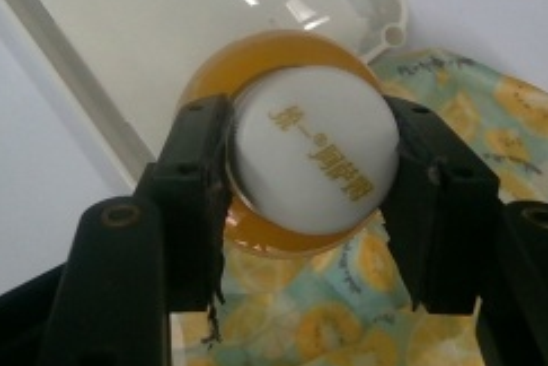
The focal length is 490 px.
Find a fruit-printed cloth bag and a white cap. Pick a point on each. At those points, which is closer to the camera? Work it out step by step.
Fruit-printed cloth bag: pixel (323, 326), depth ~ 31.7 cm
White cap: pixel (312, 161), depth ~ 9.3 cm
Compare the depths: 9.3 < 31.7
Answer: white cap
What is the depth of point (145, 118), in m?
0.321
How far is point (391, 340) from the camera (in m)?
0.284
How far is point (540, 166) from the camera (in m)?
0.272
